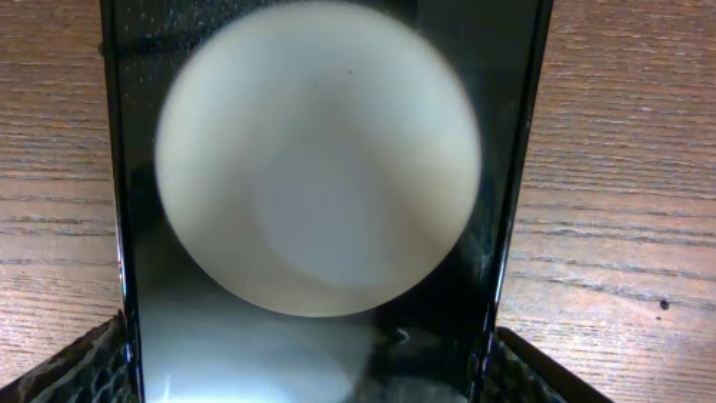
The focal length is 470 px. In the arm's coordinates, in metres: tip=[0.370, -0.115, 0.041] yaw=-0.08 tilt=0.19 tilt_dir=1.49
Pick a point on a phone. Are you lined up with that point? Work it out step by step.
Phone: pixel (249, 372)
Spot straight below the gripper: (310, 344)
Error right in the image ≈ -0.013 m
Error up in the image ≈ -0.007 m
Image right, in the arm's axes = (cos(yaw), sin(yaw)) = (cos(-0.08), sin(-0.08)) = (0.997, -0.080)
Image up, in the arm's axes = (-sin(yaw), cos(yaw)) = (0.080, 0.997)
Move = error right * image right + error up * image up = -0.013 * (0.997, -0.080) + (-0.007) * (0.080, 0.997) = (-0.014, -0.006) m
Goal = tip + move = (0.370, -0.115) + (-0.014, -0.006) = (0.356, -0.121) m
Distance to move = sqrt((-0.014)^2 + (-0.006)^2) = 0.015 m
Lined up (within 0.02 m)? 0.015 < 0.02, so yes
